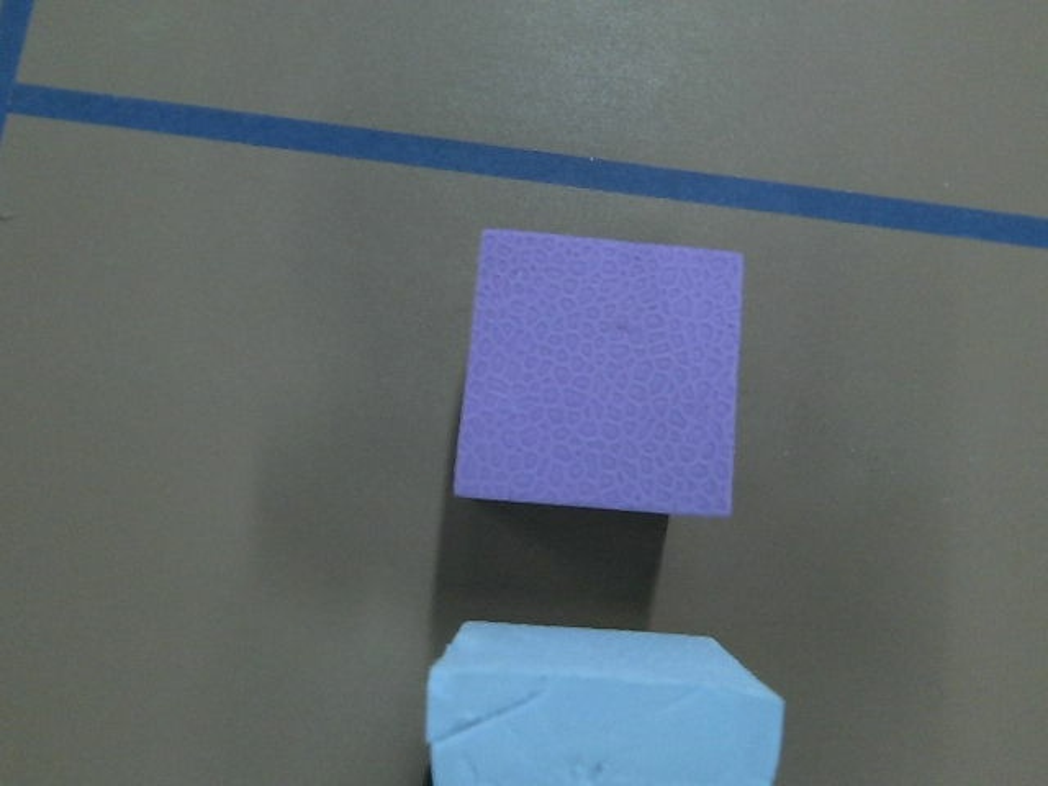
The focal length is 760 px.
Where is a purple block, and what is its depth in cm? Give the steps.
Position in the image: (601, 370)
Endpoints: (467, 362), (738, 385)
Span in pixels = sqrt((738 - 467)^2 + (385 - 362)^2) = 272 px
Physical span ≈ 6.1 cm
Distance = focal length * physical span / span in pixels = 760 * 6.1 / 272 = 17.0 cm
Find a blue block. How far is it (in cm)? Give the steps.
Position in the image: (601, 709)
Endpoints: (426, 704), (783, 704)
Span in pixels = 783 - 426 = 357 px
Physical span ≈ 6.2 cm
Distance = focal length * physical span / span in pixels = 760 * 6.2 / 357 = 13.2 cm
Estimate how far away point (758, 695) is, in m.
0.13
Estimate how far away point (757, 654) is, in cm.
21.9
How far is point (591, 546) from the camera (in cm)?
22.2
